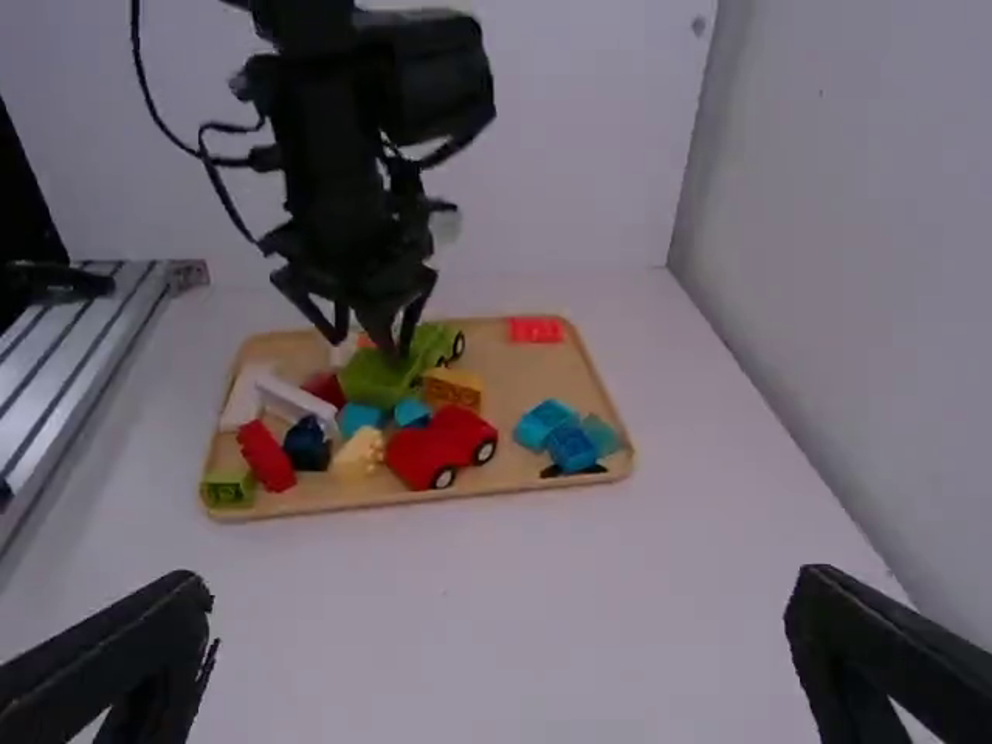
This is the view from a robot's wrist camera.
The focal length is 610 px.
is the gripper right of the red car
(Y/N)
Y.
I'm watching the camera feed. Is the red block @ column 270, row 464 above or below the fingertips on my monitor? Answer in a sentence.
In the image, the red block @ column 270, row 464 is above the fingertips.
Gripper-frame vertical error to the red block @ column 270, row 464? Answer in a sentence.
For the arm to point straight at the red block @ column 270, row 464, its up/down shift in the end effector's frame is 20.7 cm down.
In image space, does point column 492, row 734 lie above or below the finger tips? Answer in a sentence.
Point column 492, row 734 appears below the finger tips in the image.
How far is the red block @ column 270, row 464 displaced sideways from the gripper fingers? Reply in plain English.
18.9 cm left to line up with the red block @ column 270, row 464.
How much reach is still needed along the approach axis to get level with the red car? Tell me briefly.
About 36.4 cm, forward only.
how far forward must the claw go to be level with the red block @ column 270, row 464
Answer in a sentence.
It's 34.7 cm.
